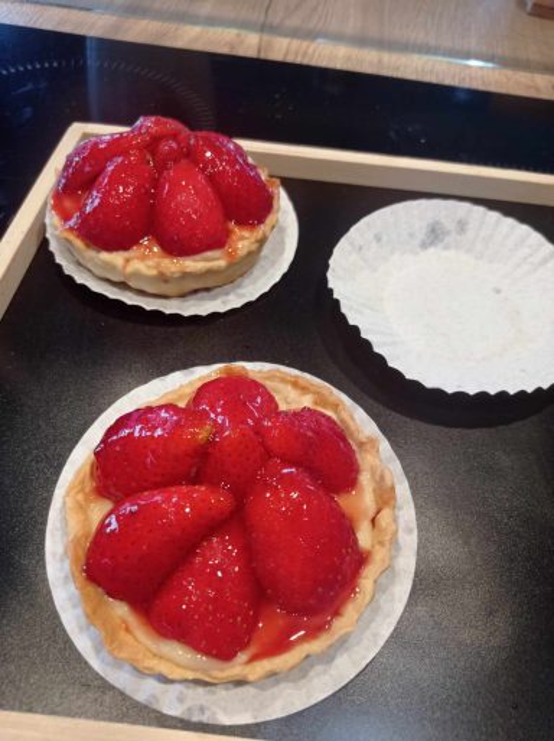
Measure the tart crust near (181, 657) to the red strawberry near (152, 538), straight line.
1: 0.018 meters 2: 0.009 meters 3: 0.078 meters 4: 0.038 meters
4
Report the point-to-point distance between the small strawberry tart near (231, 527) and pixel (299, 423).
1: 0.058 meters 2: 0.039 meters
2
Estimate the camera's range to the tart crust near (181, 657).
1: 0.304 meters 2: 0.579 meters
1
